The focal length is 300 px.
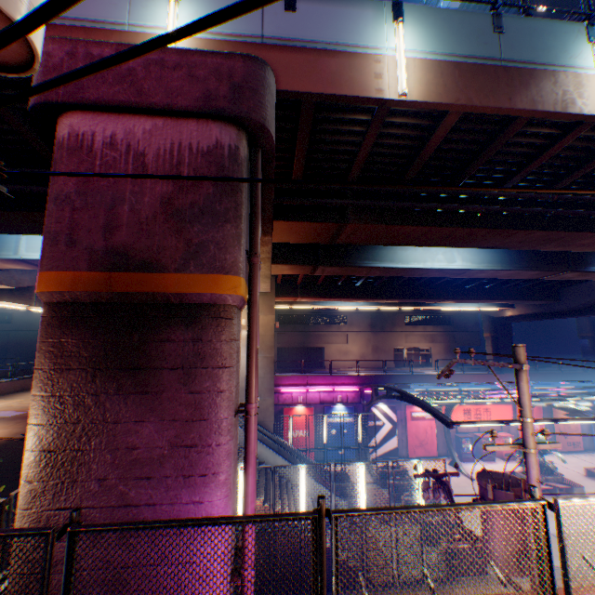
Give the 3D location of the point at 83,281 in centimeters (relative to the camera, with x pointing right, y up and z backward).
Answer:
(-339, 26, -470)

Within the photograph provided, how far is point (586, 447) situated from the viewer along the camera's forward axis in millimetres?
27391

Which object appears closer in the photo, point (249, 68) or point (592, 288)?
point (249, 68)

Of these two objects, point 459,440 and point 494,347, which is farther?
point 494,347

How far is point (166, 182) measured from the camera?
5.07 m

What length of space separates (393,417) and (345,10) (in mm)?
26681

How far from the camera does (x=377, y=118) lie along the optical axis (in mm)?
7168

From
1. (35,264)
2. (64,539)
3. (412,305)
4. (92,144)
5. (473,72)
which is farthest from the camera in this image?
(412,305)

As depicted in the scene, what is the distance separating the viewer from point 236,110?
5309 millimetres

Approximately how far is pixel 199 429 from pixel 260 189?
4.75 m

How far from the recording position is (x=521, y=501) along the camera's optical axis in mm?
3221

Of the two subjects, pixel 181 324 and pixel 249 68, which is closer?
pixel 181 324

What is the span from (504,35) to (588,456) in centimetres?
3482

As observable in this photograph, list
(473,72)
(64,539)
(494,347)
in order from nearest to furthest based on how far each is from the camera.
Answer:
(64,539) → (473,72) → (494,347)

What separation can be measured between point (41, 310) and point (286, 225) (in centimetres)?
2173

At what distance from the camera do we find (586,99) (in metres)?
7.16

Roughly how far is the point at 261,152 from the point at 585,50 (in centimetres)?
854

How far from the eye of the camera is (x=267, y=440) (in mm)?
18531

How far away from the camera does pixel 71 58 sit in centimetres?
515

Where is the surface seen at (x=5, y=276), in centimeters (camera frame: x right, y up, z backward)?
(-1550, 111, -1577)

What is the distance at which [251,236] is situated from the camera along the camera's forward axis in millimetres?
5598

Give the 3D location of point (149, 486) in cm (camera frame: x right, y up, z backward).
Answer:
(-220, -281, -442)

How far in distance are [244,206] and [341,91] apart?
12.0 feet
